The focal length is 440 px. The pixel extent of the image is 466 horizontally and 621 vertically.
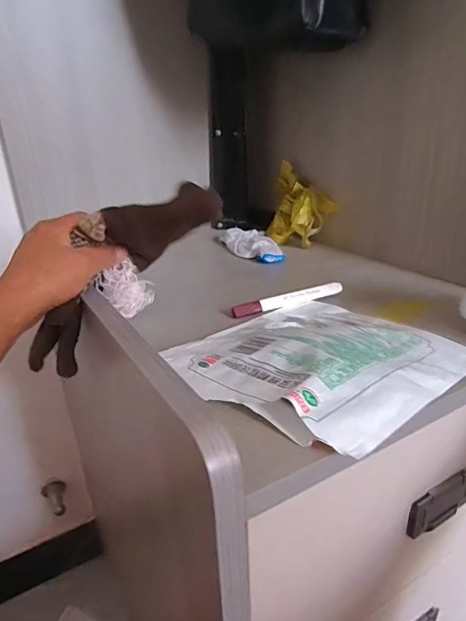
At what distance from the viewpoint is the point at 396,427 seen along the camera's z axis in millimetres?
256

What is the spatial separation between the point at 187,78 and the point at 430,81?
0.366 metres

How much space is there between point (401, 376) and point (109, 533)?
2.667 ft

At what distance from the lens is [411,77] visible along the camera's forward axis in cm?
50.1

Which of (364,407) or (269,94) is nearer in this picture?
(364,407)

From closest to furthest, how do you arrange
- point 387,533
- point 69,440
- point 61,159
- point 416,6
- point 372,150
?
point 387,533 → point 416,6 → point 372,150 → point 61,159 → point 69,440

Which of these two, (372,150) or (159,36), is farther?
(159,36)

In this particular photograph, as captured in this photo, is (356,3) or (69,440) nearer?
(356,3)

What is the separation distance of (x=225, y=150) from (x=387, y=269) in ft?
1.143

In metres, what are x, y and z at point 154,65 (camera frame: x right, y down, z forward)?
(-0.114, -0.358, 0.669)

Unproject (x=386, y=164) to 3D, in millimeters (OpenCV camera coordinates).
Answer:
(194, -182, 555)

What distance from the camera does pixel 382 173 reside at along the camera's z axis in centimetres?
56.3

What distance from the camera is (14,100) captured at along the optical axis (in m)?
0.597

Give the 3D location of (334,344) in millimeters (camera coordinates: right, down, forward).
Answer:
(76, 26, 325)

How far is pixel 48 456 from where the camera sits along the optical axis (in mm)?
852

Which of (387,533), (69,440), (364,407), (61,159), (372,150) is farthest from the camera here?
(69,440)

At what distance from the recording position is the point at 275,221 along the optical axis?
699mm

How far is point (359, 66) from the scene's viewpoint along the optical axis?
21.63 inches

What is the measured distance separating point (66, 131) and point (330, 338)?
513mm

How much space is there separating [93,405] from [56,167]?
0.444 metres

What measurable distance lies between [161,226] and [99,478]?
66.5cm

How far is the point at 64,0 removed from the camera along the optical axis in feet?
1.954

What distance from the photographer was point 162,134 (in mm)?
708
